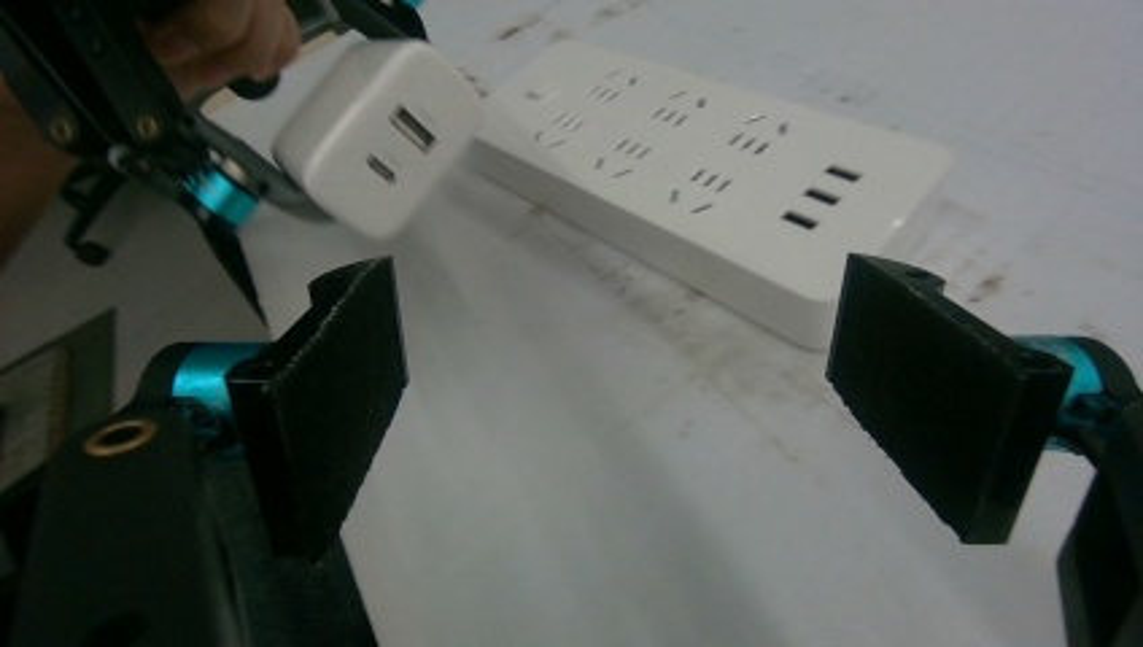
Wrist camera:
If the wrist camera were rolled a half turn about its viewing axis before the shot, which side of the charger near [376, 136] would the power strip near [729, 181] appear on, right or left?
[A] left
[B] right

A

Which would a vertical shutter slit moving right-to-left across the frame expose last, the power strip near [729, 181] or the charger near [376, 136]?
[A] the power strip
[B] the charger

B

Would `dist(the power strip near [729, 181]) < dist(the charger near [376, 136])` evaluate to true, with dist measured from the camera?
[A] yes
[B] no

B

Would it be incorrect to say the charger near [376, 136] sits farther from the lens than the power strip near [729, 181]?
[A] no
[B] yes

B

